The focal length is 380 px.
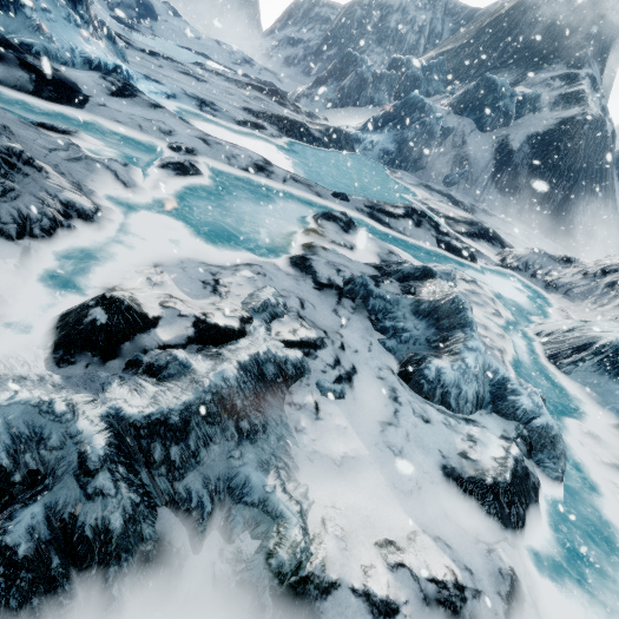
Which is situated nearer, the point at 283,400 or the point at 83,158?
the point at 283,400

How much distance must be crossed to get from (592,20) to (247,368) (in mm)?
62266

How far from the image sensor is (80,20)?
16.5 m

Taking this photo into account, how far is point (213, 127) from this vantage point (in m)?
17.5

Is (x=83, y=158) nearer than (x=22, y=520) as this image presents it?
No

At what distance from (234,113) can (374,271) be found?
16.1m

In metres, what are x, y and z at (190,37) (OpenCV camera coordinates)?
(-18.32, -41.63, 56.31)

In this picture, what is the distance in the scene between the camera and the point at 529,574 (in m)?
4.46

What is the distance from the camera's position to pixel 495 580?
4027 millimetres

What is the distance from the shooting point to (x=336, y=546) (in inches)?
138

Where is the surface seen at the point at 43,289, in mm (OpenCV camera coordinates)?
(-3554, -267, 4785)

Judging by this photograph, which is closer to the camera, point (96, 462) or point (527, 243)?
point (96, 462)

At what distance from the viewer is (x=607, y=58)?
4679 cm

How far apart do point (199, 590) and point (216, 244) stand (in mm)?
6257

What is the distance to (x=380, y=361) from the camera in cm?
651

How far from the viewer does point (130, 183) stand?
7.97m

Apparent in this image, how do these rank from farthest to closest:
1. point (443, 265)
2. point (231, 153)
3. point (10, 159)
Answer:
point (231, 153), point (443, 265), point (10, 159)

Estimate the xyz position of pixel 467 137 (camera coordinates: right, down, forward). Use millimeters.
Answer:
(14737, -16219, 36576)

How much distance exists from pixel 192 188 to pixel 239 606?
9322 millimetres

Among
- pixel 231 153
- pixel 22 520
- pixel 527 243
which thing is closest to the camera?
pixel 22 520

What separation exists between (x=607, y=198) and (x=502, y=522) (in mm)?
43514

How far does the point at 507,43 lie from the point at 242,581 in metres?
62.3

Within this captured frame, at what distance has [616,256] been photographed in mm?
18375
